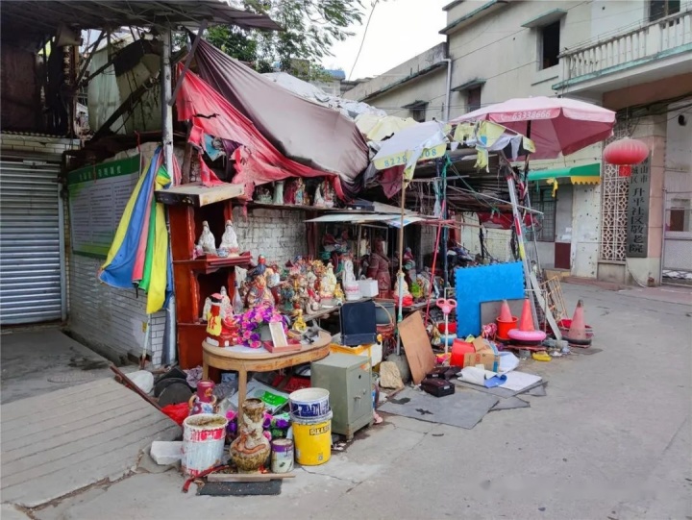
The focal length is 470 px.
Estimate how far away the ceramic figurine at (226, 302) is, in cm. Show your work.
Endpoints: (222, 286), (228, 317)
True size ≈ 35.6 cm
Apparent size = √((228 - 222)² + (317 - 286)²) = 32 px
Distance from the camera = focal length · true size / apparent size = 470 · 35.6 / 32 = 522.9 cm
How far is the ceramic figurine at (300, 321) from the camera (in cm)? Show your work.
Endpoints: (302, 309), (298, 332)
True size ≈ 28.6 cm
Apparent size = √((302 - 298)² + (332 - 309)²) = 23 px
Distance from the camera = focal length · true size / apparent size = 470 · 28.6 / 23 = 584.4 cm
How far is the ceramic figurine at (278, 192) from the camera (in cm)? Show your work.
Endpoints: (278, 181), (278, 204)
True size ≈ 37.8 cm
Apparent size = 204 - 181 = 23 px
Distance from the camera = focal length · true size / apparent size = 470 · 37.8 / 23 = 772.4 cm
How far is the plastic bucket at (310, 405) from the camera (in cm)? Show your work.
Endpoints: (289, 403), (329, 403)
True size ≈ 36.0 cm
Apparent size = 329 - 289 = 40 px
Distance from the camera = focal length · true size / apparent size = 470 · 36.0 / 40 = 423.0 cm
